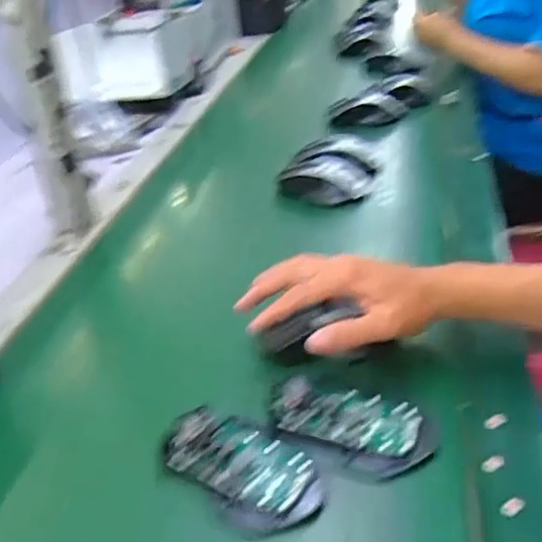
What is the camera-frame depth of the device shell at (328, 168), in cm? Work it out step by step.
Opposite edges: (279, 172), (378, 172)
True size across the line of sight ≈ 12.9 cm
Size in the image = 378 - 279 = 99 px
Focal length ≈ 630 px
Distance = focal length × true size / size in the image = 630 × 12.9 / 99 = 82.1 cm
